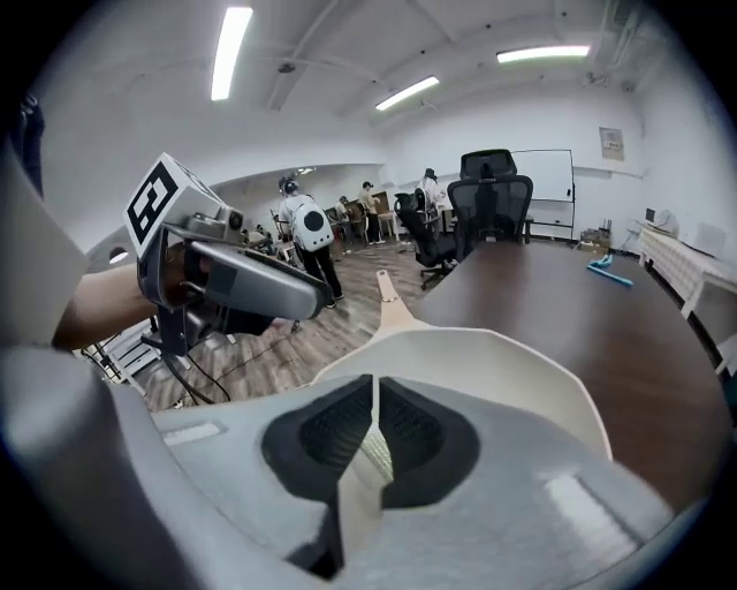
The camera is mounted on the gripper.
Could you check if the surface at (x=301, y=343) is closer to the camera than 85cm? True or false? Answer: False
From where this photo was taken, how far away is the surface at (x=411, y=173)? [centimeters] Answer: Roughly 410.9cm
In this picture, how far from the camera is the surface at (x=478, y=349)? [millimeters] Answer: Roughly 209mm
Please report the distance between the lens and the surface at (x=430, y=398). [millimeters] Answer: Roughly 72mm
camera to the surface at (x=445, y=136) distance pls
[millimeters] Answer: Roughly 3047mm
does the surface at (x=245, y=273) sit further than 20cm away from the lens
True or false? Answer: False
